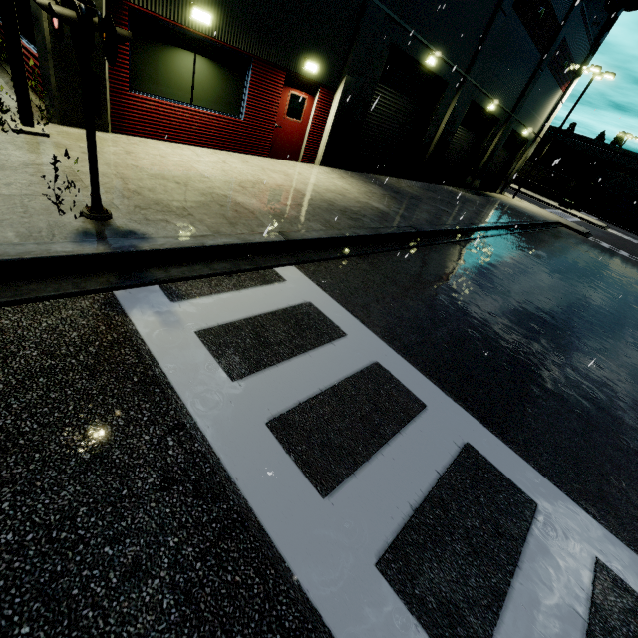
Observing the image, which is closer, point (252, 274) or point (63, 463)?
point (63, 463)

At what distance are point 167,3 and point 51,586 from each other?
9941 millimetres

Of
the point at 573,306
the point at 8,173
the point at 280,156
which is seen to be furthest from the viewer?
the point at 280,156

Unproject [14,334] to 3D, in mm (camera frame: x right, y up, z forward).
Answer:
(-2775, -141, 2906)

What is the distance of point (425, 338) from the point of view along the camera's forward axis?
17.0ft

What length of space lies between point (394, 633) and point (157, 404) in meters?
2.43

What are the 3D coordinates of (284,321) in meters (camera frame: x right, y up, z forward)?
(-0.47, -0.03, 4.34)

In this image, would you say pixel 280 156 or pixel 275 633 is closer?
pixel 275 633

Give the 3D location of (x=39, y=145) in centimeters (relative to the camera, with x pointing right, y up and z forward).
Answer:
(-496, 309, 566)

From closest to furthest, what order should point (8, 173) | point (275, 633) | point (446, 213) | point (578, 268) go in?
point (275, 633) < point (8, 173) < point (446, 213) < point (578, 268)

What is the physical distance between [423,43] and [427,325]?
41.6 ft

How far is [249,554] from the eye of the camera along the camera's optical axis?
217cm

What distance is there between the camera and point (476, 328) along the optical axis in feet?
19.9

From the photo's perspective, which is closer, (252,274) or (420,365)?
(420,365)

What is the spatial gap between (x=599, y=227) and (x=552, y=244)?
32.9 metres

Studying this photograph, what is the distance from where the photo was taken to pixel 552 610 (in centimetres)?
251

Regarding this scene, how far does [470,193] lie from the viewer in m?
21.4

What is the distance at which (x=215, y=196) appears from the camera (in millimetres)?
6395

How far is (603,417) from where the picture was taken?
5.02 m

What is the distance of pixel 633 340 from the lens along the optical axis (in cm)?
857

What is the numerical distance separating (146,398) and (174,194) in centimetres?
437

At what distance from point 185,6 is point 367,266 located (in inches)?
280

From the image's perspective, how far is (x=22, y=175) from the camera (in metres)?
4.64
